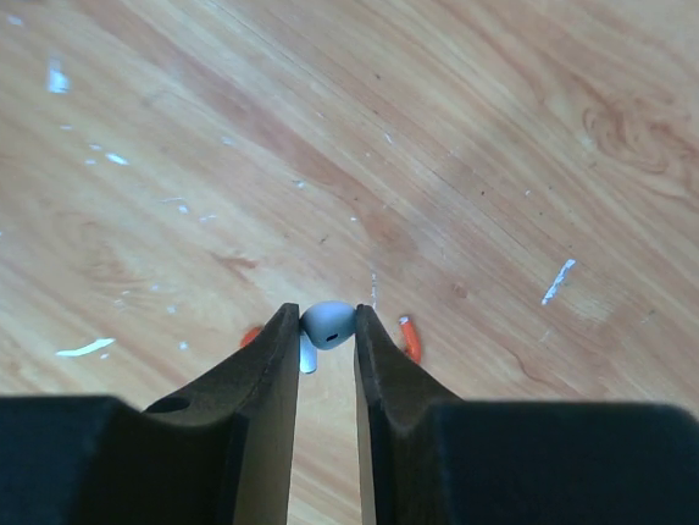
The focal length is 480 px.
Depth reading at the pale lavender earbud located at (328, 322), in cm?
14.0 centimeters
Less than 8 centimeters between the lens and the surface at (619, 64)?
Nope
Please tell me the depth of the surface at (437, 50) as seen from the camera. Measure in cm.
20.1 centimeters
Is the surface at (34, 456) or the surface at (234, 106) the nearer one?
The surface at (34, 456)
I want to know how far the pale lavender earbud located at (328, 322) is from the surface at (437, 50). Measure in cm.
13.2 centimeters
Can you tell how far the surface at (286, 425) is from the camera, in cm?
10.0 centimeters
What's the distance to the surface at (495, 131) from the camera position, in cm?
21.1 centimeters
